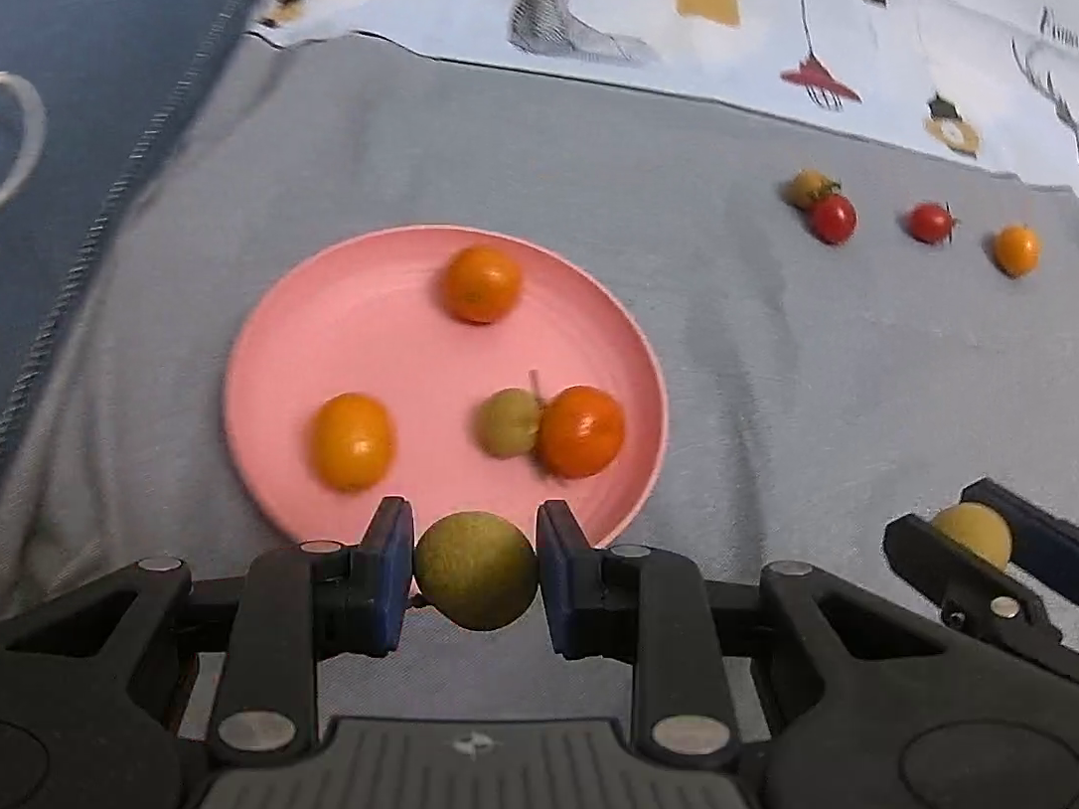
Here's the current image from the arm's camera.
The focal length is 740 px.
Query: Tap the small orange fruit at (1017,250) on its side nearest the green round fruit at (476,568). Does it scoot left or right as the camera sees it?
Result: right
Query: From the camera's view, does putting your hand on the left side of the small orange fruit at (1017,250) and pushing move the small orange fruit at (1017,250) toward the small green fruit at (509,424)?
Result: no
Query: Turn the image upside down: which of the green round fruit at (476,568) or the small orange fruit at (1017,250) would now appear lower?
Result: the small orange fruit
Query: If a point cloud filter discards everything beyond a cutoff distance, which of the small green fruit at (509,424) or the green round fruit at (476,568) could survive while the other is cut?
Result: the green round fruit
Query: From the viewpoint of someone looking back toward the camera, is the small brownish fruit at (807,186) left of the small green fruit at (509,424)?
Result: yes
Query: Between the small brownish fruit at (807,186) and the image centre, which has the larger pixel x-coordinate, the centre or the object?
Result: the object
